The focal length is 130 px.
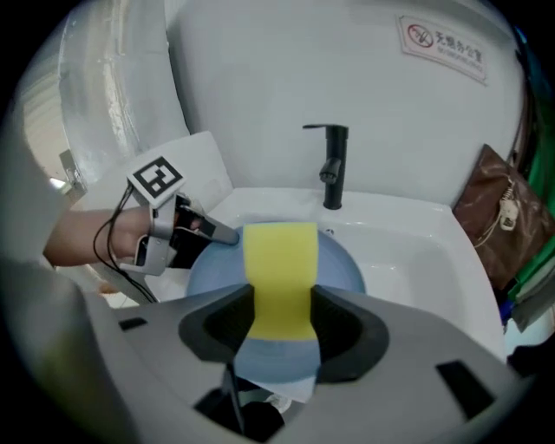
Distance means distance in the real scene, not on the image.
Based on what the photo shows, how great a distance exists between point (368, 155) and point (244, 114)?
1.212 ft

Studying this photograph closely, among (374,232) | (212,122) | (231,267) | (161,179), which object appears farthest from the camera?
(212,122)

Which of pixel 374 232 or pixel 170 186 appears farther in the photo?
pixel 374 232

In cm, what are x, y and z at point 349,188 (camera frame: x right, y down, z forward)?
(19.7, -9.5, 35.1)

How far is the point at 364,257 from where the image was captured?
0.28 meters

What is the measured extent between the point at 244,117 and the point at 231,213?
297mm

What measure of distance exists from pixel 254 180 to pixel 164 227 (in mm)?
377

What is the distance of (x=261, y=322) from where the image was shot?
10.3 cm

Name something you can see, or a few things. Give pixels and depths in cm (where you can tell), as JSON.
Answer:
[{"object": "sponge", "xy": [280, 270], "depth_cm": 10.5}, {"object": "plate", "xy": [342, 270]}]

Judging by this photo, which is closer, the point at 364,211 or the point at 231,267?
the point at 231,267

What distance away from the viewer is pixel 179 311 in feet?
0.16

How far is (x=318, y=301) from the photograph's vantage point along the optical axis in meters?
0.09

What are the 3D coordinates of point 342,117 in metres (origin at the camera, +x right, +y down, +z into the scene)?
(0.145, -0.248, 0.248)

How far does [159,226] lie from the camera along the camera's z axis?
0.399 feet

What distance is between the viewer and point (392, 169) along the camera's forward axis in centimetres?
26.3

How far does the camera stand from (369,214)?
10.48 inches

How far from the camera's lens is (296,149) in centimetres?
34.5

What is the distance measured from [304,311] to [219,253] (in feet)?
0.53
